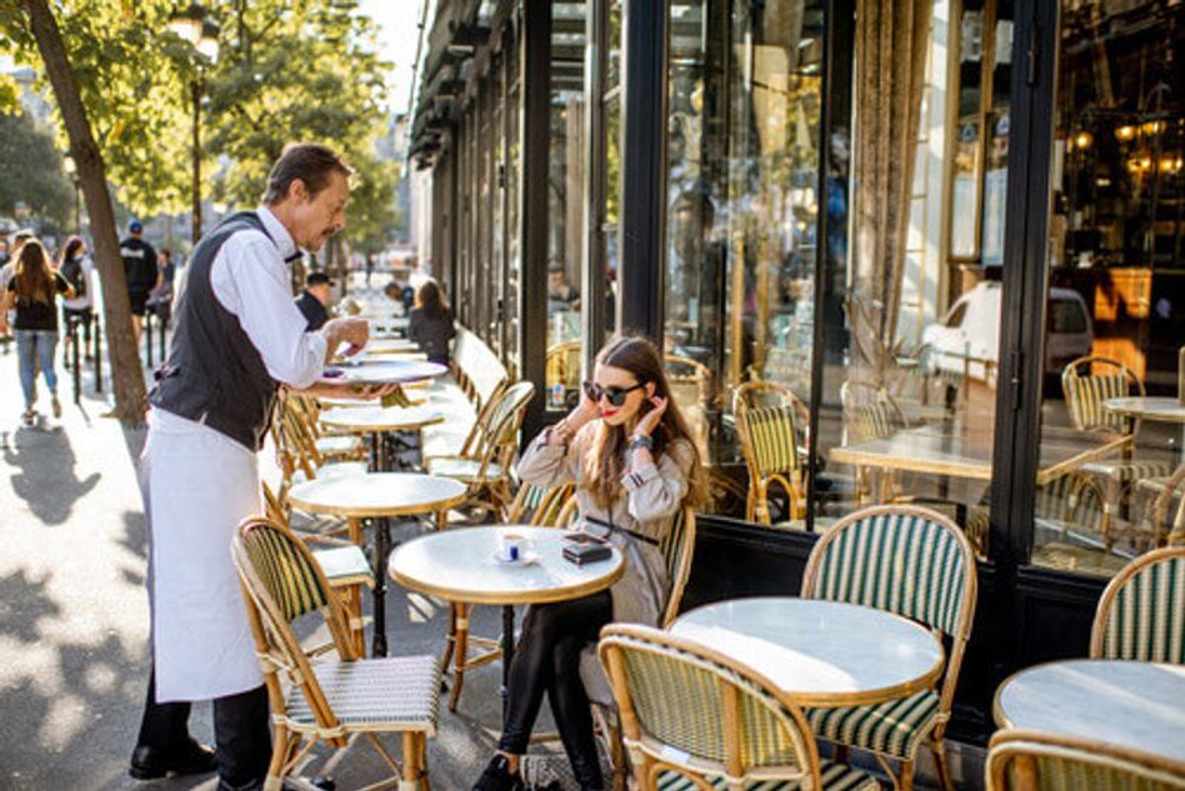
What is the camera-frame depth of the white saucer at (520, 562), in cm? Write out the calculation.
Opposite edges: (495, 562), (540, 558)
Actual size across the line of sight ≈ 14.7 cm
Size in the image = √((540 - 495)² + (562 - 558)²) = 45 px
Focal length ≈ 1130 px
Distance = focal length · actual size / size in the image = 1130 · 14.7 / 45 = 369.1 cm
